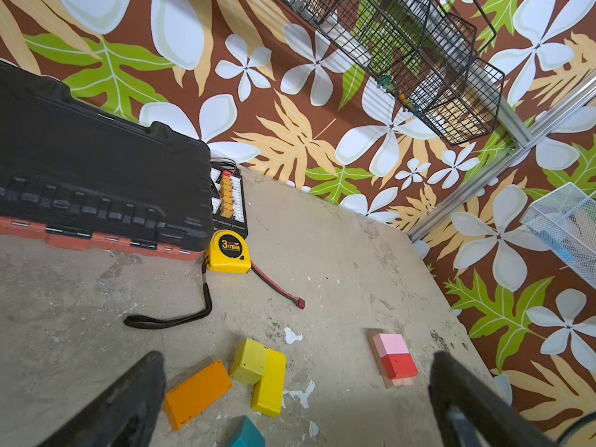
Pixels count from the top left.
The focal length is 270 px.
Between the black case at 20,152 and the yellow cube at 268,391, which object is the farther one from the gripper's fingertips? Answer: The black case.
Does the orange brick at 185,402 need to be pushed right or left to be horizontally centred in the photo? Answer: Right.
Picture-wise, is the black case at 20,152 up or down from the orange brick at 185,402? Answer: Up.
